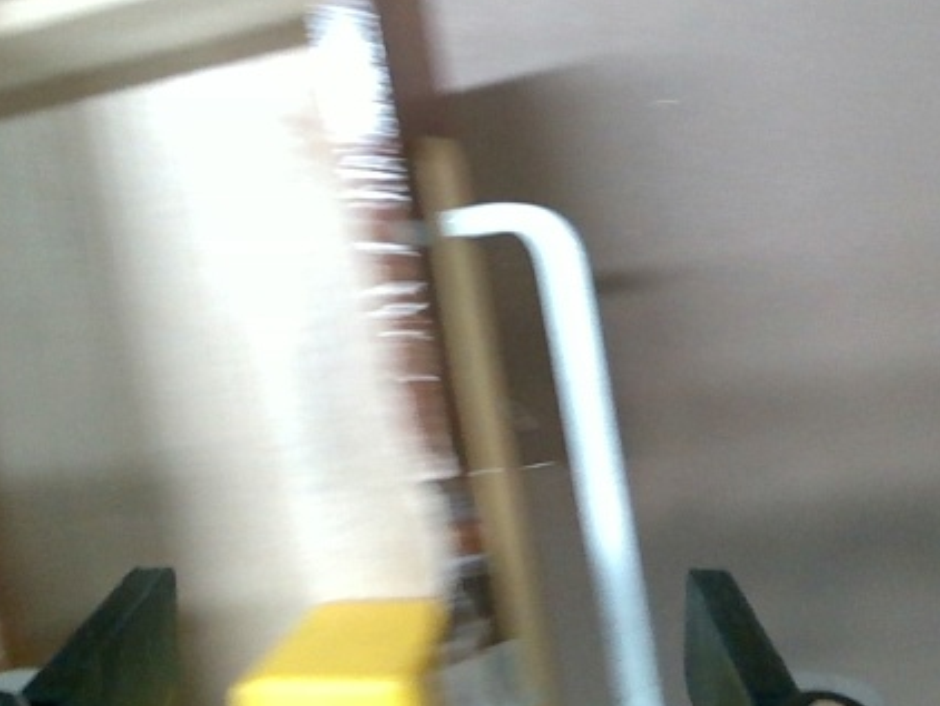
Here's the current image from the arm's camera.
How far forward, along the gripper's axis, is the yellow block at (x=339, y=695) from the tips of the jaws? Answer in centimeters. Roughly is fine. Tell me briefly. Estimated 6 cm.
To center the yellow block at (x=339, y=695) on the gripper's axis, what sideways and vertical motion is required? Answer in centimeters. Roughly is fine. Tell me briefly. Move the gripper 3 cm left and 6 cm down.
